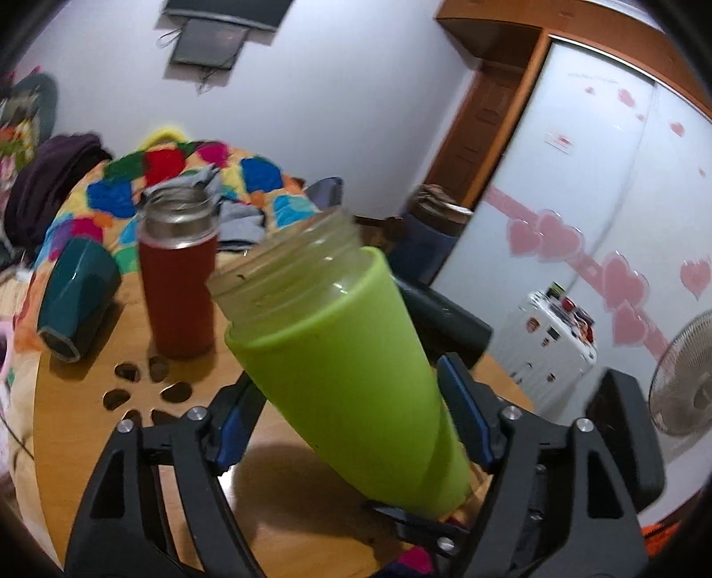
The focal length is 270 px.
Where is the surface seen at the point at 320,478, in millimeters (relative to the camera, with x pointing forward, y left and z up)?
(157, 25, -133)

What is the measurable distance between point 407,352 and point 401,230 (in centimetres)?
26.0

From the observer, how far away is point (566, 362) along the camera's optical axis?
0.699 m

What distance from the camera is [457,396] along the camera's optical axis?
0.284ft

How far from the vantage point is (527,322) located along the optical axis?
0.809m

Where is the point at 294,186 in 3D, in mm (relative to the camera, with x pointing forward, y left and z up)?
(883, 212, 355)

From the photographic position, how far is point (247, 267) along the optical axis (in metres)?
0.068

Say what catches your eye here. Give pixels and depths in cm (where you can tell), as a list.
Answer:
- teal cup [75,303]
- colourful quilt [164,164]: 57.1 cm
- lime-green sleeve [347,369]: 7.3 cm
- red steel flask [178,289]: 15.2 cm
- round wooden table [79,391]

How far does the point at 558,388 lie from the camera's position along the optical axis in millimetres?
715

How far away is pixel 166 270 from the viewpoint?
14.0 cm

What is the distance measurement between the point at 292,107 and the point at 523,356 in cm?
191.3

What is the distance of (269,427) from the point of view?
0.176 metres

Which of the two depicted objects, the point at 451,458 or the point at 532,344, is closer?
the point at 451,458

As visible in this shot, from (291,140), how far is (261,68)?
58.9 centimetres

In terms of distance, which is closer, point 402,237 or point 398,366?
point 398,366

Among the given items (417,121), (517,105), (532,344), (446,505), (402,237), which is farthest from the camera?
(417,121)

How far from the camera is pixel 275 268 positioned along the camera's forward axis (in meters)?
0.066

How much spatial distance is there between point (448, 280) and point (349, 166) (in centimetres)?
122.6
